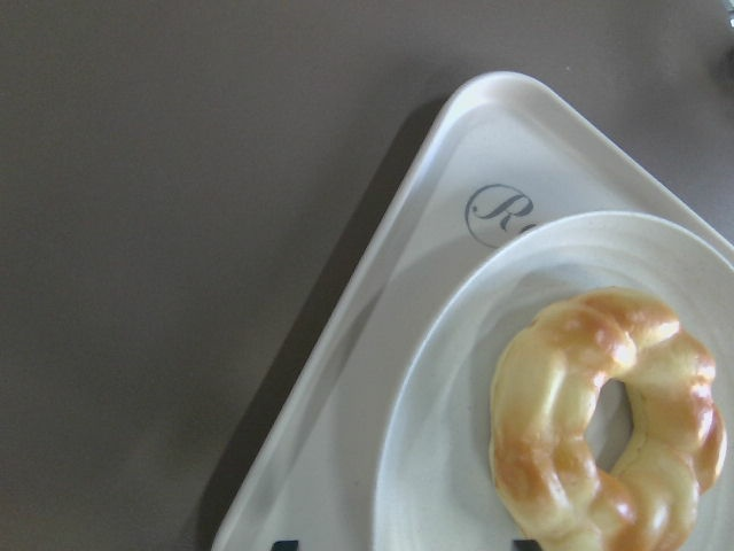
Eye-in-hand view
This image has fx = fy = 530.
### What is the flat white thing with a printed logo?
It is a tray.

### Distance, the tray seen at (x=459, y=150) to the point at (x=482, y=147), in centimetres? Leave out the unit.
1.1

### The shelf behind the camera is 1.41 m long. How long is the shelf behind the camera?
The shelf is 1.41 m long.

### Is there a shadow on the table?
Yes, a dark shadow falls along the left edge of the tray.

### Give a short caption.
Ring-shaped bread served on a white plate

